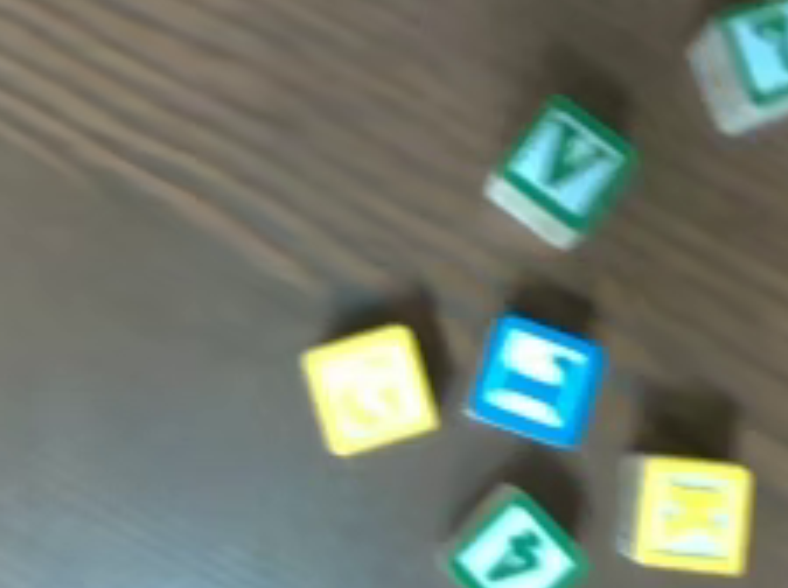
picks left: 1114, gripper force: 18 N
How wide is the blue-faced cube at [534, 376] where the fingers would close on it?
1.3 inches.
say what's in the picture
Several small colored toy blocks with raised or printed markings are scattered on a dark wood-grain surface.
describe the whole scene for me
A blurry view looks down on a dark brown wood-grain surface with small cubes spread over the middle and right side. Some have green-framed faces, two are yellow and one is blue, and several carry letter-like markings. The left side is mostly empty, and a couple of the cubes are cut off by the photo's edges.
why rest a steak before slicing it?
Resting helps the meat hold on to its juices, so less runs out when it's cut.
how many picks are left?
1114 picks
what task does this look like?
Probably picking or sorting toy blocks
